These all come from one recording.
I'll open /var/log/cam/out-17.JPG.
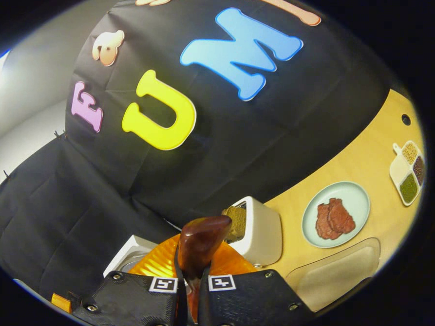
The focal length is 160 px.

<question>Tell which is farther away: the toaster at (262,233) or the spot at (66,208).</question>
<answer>the spot at (66,208)</answer>
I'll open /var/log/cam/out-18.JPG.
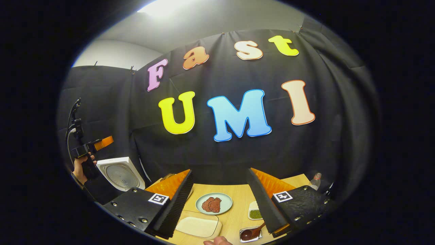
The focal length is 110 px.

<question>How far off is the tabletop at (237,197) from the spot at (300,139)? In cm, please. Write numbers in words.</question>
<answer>fifty-four centimetres</answer>
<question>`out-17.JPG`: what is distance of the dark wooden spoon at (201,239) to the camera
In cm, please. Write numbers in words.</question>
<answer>seven centimetres</answer>
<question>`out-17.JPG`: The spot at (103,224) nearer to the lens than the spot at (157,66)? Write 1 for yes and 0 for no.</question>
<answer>0</answer>
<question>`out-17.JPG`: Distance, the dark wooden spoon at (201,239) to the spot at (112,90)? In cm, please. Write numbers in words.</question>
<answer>seventy-seven centimetres</answer>
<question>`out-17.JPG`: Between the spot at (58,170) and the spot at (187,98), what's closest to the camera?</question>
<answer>the spot at (187,98)</answer>
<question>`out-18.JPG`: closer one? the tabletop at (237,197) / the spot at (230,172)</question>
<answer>the tabletop at (237,197)</answer>
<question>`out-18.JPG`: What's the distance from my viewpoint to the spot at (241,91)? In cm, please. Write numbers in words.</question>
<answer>sixty-three centimetres</answer>
